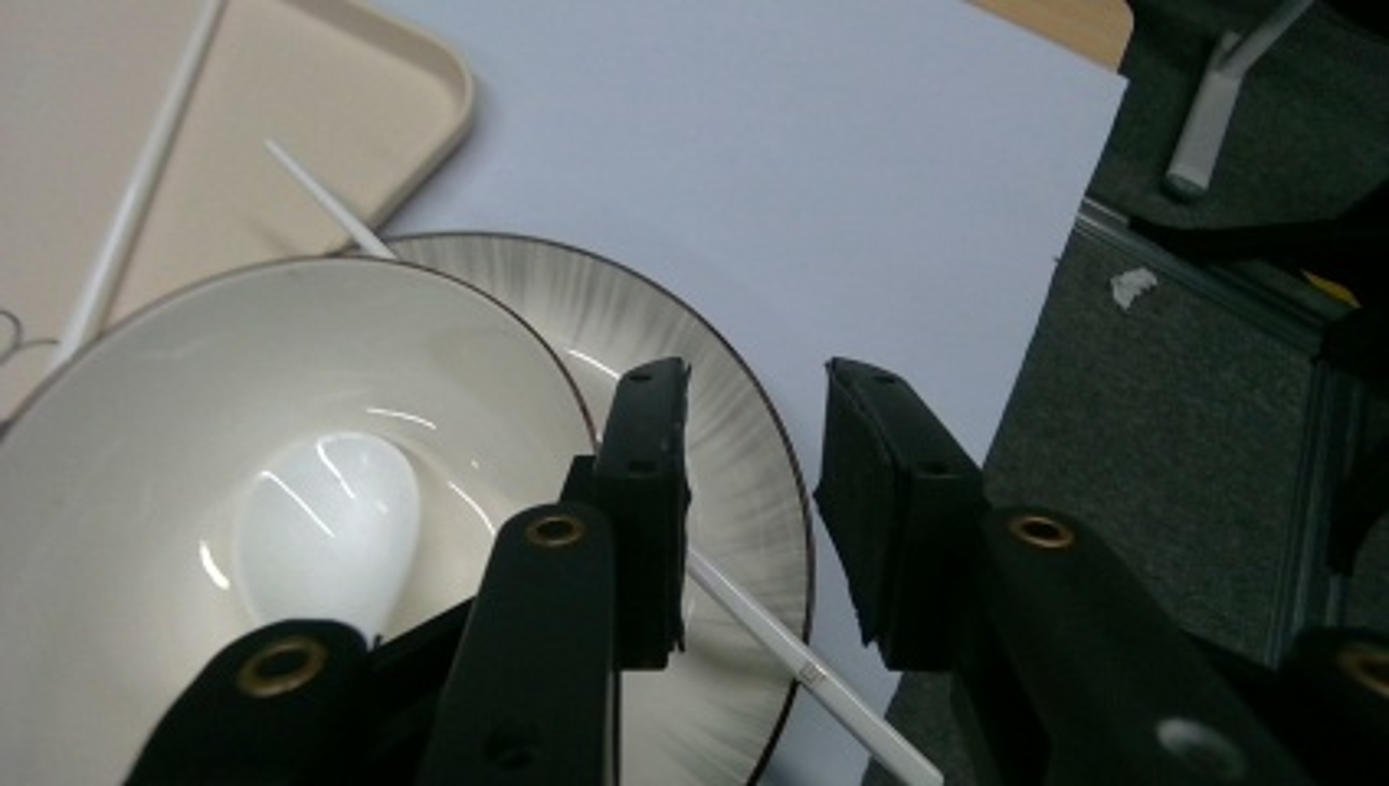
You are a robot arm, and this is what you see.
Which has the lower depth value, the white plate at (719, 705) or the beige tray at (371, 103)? I'd say the white plate.
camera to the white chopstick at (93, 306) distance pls Around 218 mm.
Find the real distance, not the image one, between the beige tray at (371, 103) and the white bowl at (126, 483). Best guess: 171 mm.
